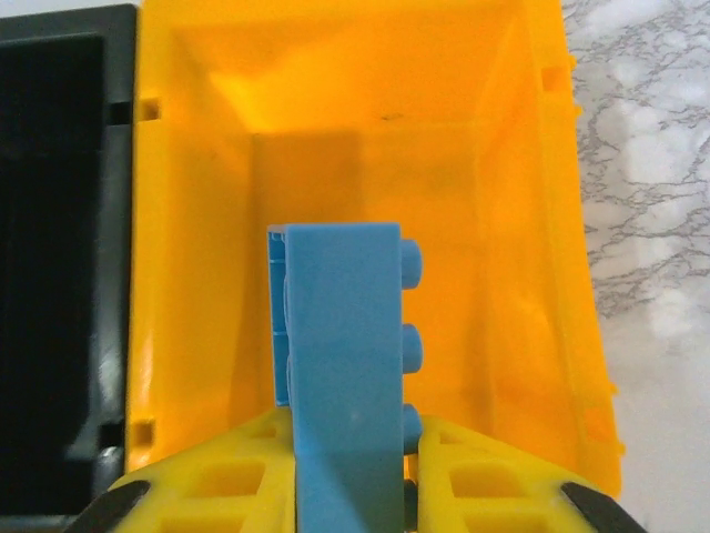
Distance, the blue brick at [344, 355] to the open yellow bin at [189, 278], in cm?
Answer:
Around 8.1 cm, point to point.
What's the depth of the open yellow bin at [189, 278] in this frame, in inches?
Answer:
The camera is 5.3 in from the open yellow bin at [189, 278].
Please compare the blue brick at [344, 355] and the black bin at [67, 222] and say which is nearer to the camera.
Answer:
That's the blue brick.
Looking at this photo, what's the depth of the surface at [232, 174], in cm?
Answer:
The depth is 17.1 cm.
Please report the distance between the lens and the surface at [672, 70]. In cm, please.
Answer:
Close to 19.0 cm.
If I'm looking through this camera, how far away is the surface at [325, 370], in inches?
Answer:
Somewhere near 2.7 in.
